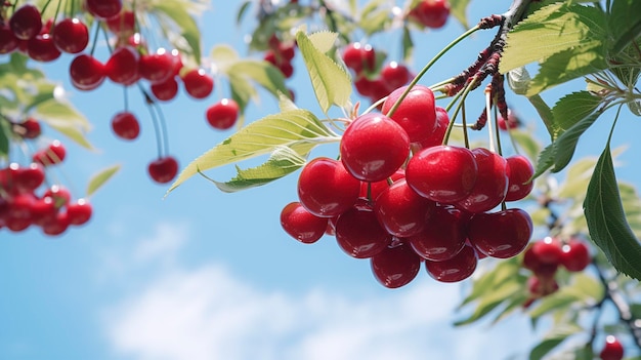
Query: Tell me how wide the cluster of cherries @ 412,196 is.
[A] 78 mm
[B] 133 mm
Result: A
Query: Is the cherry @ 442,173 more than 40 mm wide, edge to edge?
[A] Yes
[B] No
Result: B
